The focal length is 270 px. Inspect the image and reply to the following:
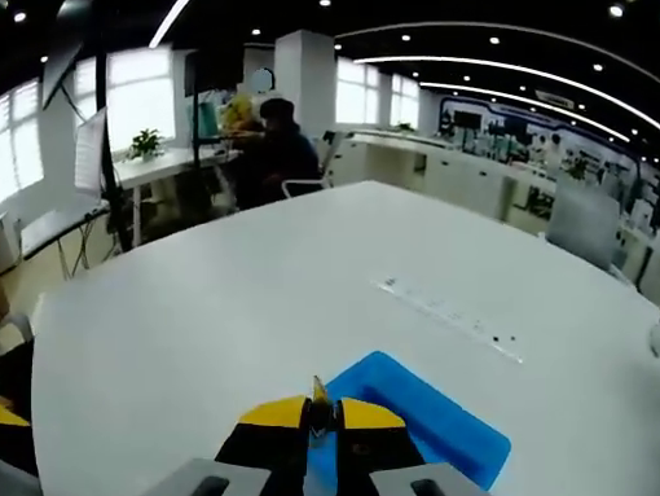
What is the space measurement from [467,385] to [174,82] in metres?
4.609

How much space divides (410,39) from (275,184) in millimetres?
3709

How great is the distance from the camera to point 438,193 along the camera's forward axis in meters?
2.510

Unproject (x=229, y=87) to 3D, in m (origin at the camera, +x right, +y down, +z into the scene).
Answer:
(-0.592, -0.985, 1.376)

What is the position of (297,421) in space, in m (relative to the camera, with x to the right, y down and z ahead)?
(-0.011, 0.058, 0.078)

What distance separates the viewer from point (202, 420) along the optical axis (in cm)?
21.6

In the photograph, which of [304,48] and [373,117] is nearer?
[304,48]

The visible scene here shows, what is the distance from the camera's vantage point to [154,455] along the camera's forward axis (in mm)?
166

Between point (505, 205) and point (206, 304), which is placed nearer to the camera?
point (206, 304)

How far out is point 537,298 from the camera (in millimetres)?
414

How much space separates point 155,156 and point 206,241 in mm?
2740

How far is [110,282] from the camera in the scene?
412mm

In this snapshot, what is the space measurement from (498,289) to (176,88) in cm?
452.0

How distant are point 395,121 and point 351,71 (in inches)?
62.93

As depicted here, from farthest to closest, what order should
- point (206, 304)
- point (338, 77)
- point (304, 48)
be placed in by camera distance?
point (338, 77) > point (304, 48) > point (206, 304)

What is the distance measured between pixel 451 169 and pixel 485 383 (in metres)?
2.463

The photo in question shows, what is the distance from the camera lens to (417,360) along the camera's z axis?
0.303 meters

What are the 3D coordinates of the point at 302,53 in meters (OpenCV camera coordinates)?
(-0.366, -2.799, 3.199)

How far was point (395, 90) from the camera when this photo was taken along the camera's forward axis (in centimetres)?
543.6

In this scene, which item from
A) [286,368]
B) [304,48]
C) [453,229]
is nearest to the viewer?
[286,368]

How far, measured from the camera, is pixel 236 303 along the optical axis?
390 mm

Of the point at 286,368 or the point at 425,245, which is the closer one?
the point at 286,368

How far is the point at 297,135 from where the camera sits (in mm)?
1833
